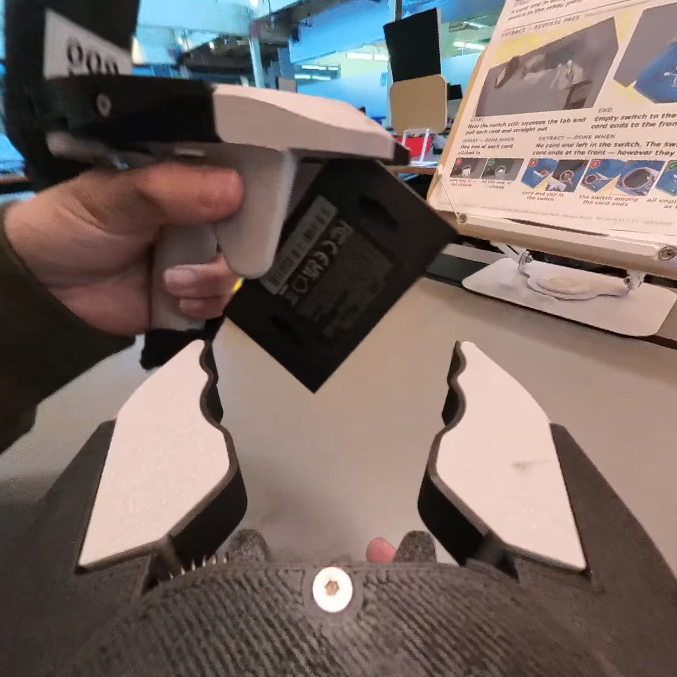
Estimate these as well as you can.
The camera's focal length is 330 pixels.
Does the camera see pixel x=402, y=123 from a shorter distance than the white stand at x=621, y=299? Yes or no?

no

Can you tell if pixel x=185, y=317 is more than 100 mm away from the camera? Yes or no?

yes

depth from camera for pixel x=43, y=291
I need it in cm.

about 14.4 cm

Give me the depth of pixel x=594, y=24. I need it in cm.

about 35.0 cm

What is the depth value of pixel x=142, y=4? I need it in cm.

about 468.3 cm

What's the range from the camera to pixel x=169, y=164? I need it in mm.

about 117 mm

